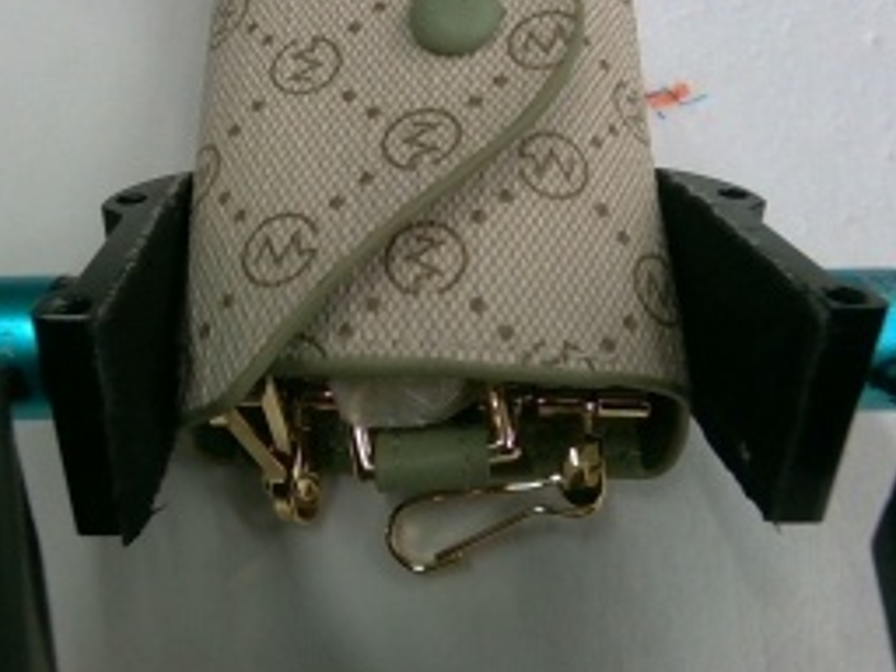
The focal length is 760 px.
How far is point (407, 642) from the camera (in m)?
0.090
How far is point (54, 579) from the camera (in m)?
0.094
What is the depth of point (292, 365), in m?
0.073
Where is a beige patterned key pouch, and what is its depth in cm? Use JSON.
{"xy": [428, 257], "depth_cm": 7.2}
